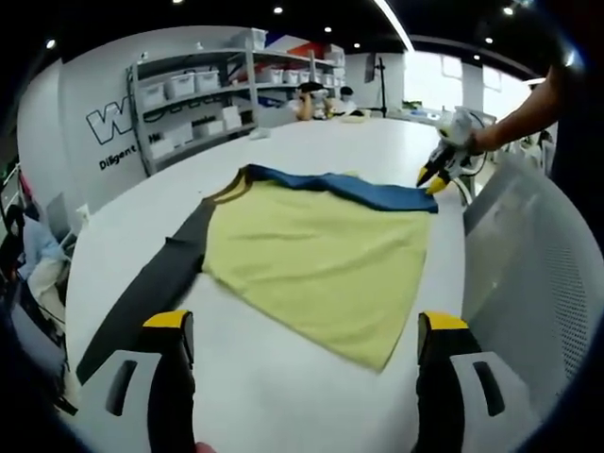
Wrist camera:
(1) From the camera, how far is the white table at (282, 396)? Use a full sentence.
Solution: The z-distance from the camera to the white table at (282, 396) is 122 mm.
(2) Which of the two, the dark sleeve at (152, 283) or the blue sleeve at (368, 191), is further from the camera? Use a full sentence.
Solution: Between the blue sleeve at (368, 191) and the dark sleeve at (152, 283), the one that lies farther from the camera is the blue sleeve.
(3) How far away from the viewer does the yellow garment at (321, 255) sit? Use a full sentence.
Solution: The yellow garment at (321, 255) has a depth from the camera of 257 mm.
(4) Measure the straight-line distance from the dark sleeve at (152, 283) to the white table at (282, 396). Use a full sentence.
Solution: Going straight from the dark sleeve at (152, 283) to the white table at (282, 396) covers 236 mm.
